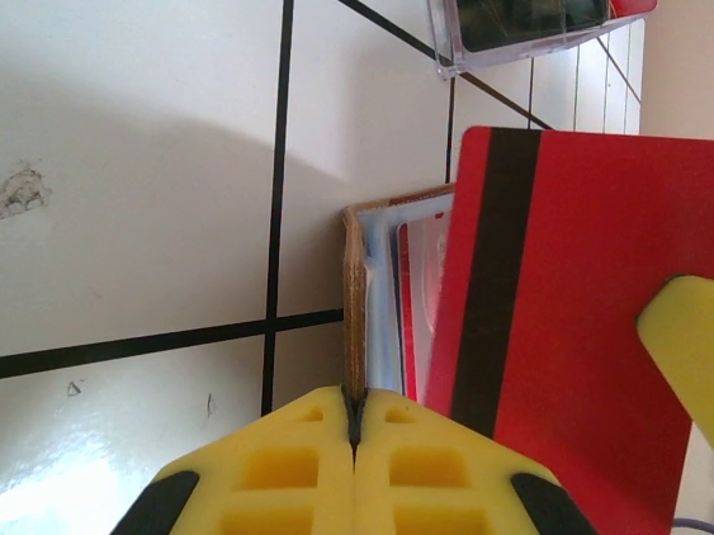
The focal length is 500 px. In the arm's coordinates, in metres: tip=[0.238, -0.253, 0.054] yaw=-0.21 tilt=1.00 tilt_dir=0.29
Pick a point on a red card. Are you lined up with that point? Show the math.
Red card: at (578, 306)
Where the gripper would land if lowered vertically: (201, 370)
Offset right in the image ≈ 0.038 m
Offset up in the image ≈ 0.018 m
Image right, in the arm's axes = (cos(yaw), sin(yaw)) = (cos(-0.21), sin(-0.21)) = (0.978, -0.208)
Image up, in the arm's axes = (-sin(yaw), cos(yaw)) = (0.208, 0.978)
Move = offset right × image right + offset up × image up = 0.038 × (0.978, -0.208) + 0.018 × (0.208, 0.978) = (0.041, 0.010) m
New position = tip + move = (0.238, -0.253) + (0.041, 0.010) = (0.279, -0.243) m
Length of the move = √(0.041² + 0.010²) = 0.042 m
Lined up (within 0.02 m)? 0.042 ≥ 0.02, so no
